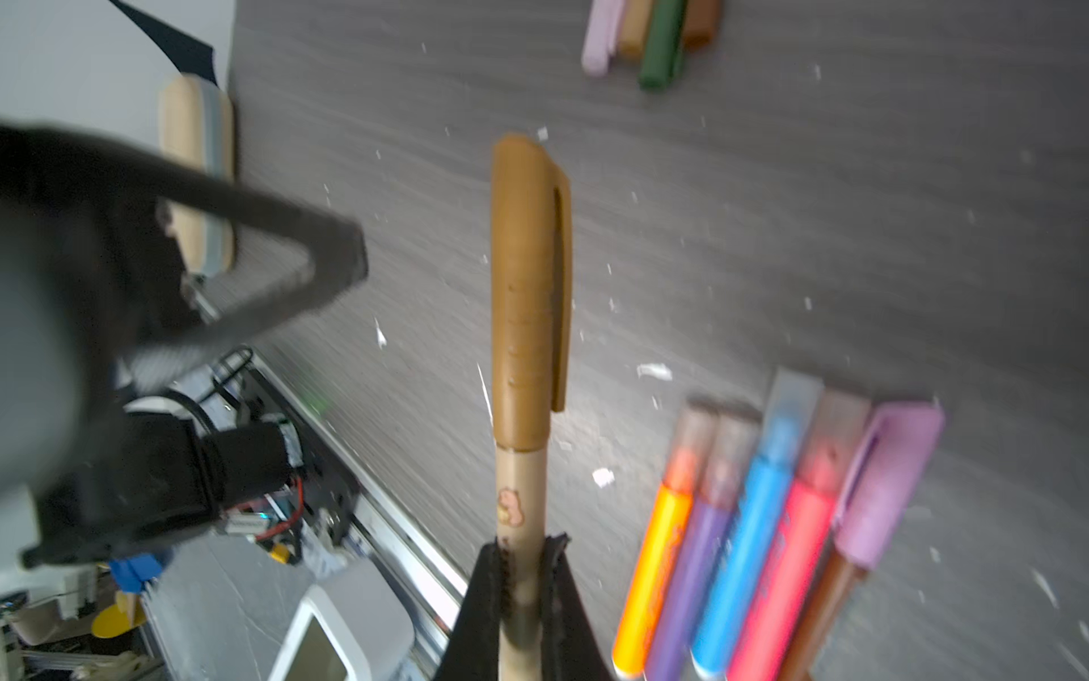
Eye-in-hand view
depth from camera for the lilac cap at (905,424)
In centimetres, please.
13.0 cm

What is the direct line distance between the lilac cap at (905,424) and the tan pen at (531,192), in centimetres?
15.1 cm

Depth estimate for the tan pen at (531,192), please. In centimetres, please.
7.1 cm

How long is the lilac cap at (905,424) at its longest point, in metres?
0.058 m

